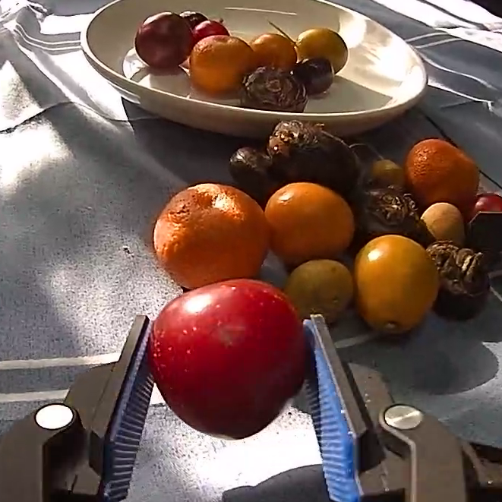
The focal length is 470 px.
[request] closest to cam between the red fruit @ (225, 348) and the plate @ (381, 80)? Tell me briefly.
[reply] The nearer one is the red fruit.
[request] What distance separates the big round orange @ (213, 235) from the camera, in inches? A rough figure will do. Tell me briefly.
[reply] Roughly 7 inches from the viewpoint.
